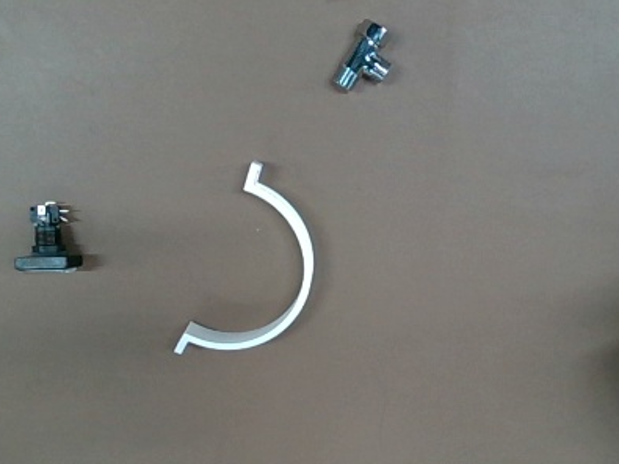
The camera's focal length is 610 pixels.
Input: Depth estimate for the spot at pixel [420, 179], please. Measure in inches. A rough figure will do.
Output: 22 in.
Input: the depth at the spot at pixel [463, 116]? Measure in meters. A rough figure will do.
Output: 0.54 m.
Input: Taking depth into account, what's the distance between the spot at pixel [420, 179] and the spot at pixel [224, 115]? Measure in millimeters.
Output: 185 mm.
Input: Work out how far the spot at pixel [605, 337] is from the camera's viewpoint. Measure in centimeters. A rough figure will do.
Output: 57 cm.
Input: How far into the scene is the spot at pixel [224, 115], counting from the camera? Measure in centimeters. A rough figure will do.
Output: 55 cm.
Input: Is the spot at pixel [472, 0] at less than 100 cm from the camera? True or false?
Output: True.
